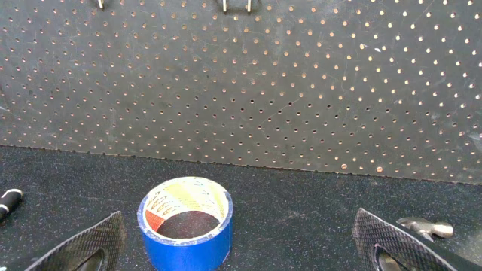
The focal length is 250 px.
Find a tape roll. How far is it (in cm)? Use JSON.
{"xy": [186, 194], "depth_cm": 27.6}
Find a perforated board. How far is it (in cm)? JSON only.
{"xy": [327, 86], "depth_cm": 31.4}
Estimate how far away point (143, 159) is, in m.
0.387
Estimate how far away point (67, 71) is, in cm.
34.3
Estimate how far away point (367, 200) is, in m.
0.323
